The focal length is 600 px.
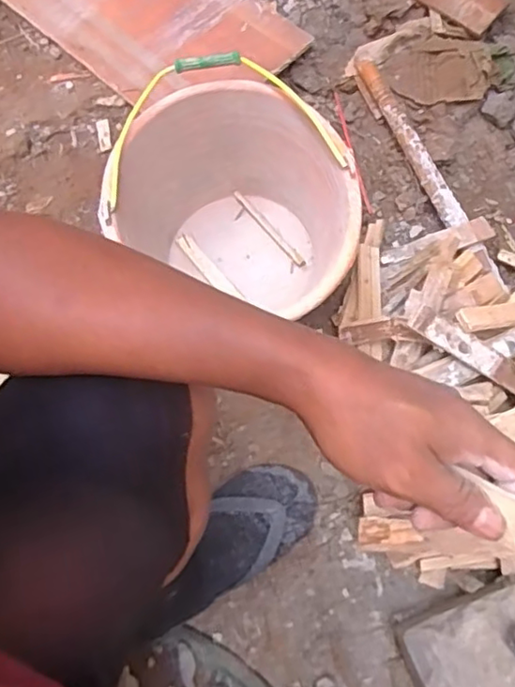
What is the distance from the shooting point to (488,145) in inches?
38.75

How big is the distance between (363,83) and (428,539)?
0.723 metres

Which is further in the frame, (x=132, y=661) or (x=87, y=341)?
(x=132, y=661)

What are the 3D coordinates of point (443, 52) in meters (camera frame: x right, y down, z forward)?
(0.340, -0.530, 0.995)

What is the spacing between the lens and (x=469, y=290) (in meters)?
0.796

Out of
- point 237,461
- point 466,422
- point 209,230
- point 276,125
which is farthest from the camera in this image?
point 209,230

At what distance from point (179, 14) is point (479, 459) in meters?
0.973

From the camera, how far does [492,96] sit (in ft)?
3.206

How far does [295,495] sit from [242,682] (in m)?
0.206

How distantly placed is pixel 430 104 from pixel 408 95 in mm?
42

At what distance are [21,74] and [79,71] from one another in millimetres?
106

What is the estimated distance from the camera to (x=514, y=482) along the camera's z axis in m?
0.322

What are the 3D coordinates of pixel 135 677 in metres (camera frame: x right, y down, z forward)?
(-0.136, 0.365, 0.793)

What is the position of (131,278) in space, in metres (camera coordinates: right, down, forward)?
(-0.069, -0.038, 0.335)

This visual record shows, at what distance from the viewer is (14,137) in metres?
0.930

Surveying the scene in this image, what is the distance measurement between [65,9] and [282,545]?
37.60 inches

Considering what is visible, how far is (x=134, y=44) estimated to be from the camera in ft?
3.238

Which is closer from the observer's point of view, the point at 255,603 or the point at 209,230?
the point at 255,603

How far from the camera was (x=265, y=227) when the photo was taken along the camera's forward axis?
90.4 centimetres

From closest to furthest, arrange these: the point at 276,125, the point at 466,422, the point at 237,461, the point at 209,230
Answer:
the point at 466,422
the point at 276,125
the point at 237,461
the point at 209,230

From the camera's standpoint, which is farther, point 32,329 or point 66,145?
point 66,145

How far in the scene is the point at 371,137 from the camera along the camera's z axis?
98.7cm

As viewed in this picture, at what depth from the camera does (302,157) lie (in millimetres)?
778
